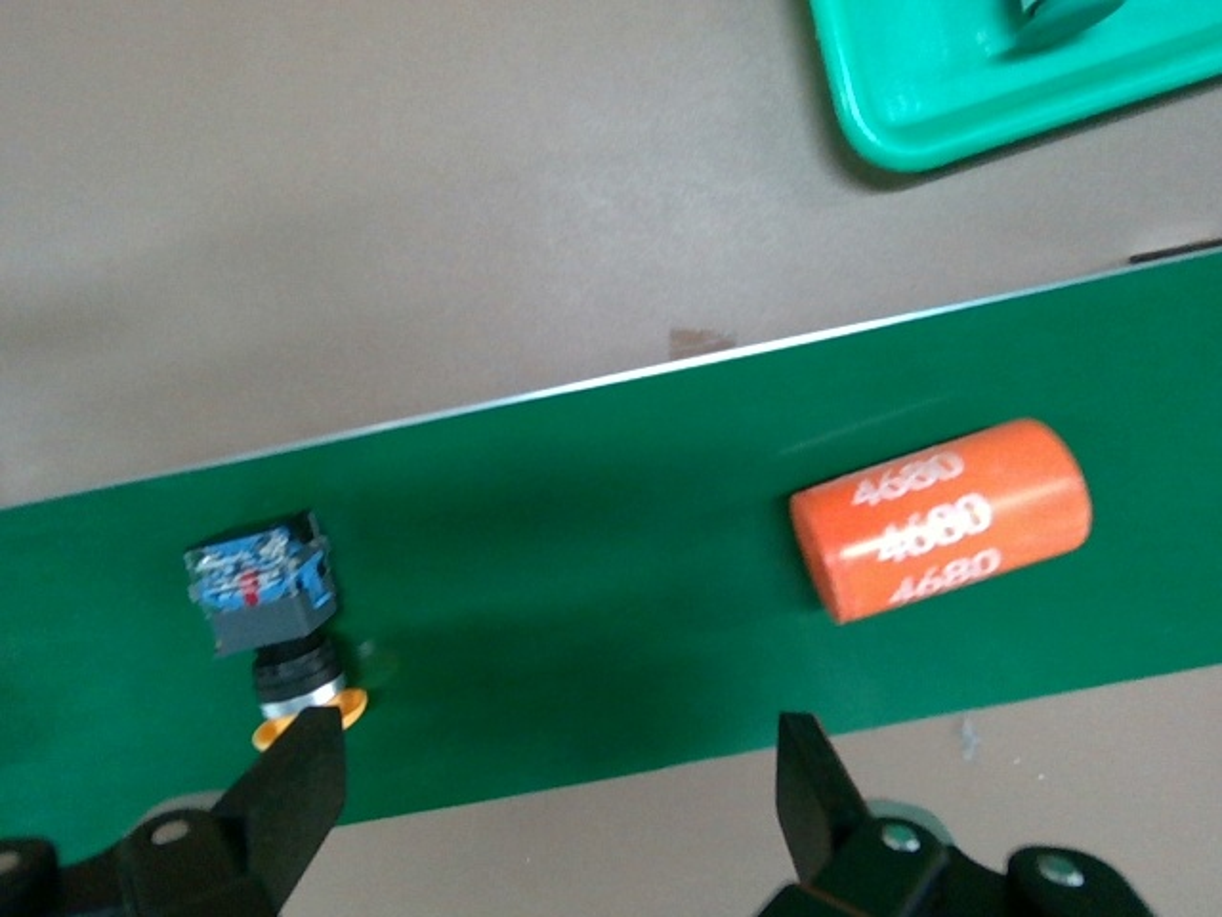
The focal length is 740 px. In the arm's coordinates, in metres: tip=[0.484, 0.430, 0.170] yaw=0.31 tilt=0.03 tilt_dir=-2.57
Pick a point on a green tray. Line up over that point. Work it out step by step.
Green tray: pixel (930, 81)
Spot straight below the gripper: (593, 588)
Gap right in the picture ≈ 0.141 m
Gap up in the picture ≈ 0.196 m
Picture right, in the arm's axes = (cos(yaw), sin(yaw)) = (cos(0.31), sin(0.31)) = (0.952, 0.305)
Picture up, in the arm's axes = (-sin(yaw), cos(yaw)) = (-0.305, 0.952)
Move = gap right * picture right + gap up * picture up = 0.141 * (0.952, 0.305) + 0.196 * (-0.305, 0.952) = (0.074, 0.230) m
New position = tip + move = (0.484, 0.430) + (0.074, 0.230) = (0.558, 0.660) m
Distance to move = sqrt(0.074^2 + 0.230^2) = 0.242 m
Lined up before moving (within 0.02 m)? 0.242 >= 0.02, so no
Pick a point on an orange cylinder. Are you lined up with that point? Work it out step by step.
Orange cylinder: pixel (957, 514)
Spot straight below the gripper: (593, 588)
Gap right in the picture ≈ 0.119 m
Gap up in the picture ≈ 0.032 m
Picture right, in the arm's axes = (cos(yaw), sin(yaw)) = (cos(0.31), sin(0.31)) = (0.952, 0.305)
Picture up, in the arm's axes = (-sin(yaw), cos(yaw)) = (-0.305, 0.952)
Move = gap right * picture right + gap up * picture up = 0.119 * (0.952, 0.305) + 0.032 * (-0.305, 0.952) = (0.104, 0.067) m
New position = tip + move = (0.484, 0.430) + (0.104, 0.067) = (0.588, 0.497) m
Distance to move = sqrt(0.104^2 + 0.067^2) = 0.124 m
Lined up (within 0.02 m)? 0.124 >= 0.02, so no
